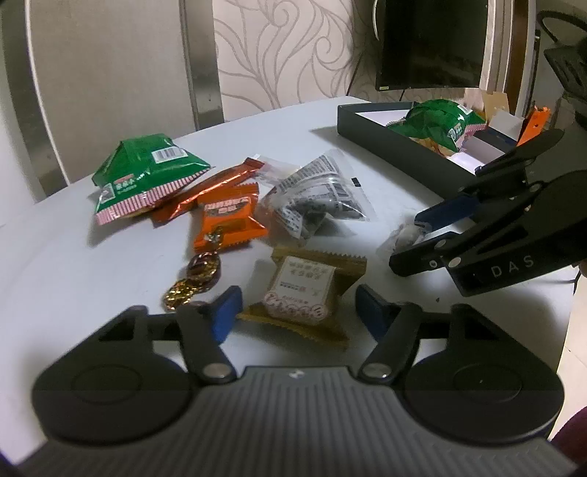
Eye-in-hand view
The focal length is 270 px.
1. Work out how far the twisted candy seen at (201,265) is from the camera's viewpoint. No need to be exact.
approx. 17 centimeters
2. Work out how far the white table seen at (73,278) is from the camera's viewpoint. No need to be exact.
approx. 17 centimeters
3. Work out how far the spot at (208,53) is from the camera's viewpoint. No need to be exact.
approx. 39 centimeters
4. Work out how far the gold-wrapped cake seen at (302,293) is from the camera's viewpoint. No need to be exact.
approx. 14 centimeters
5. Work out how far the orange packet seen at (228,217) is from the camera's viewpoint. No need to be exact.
approx. 19 centimeters
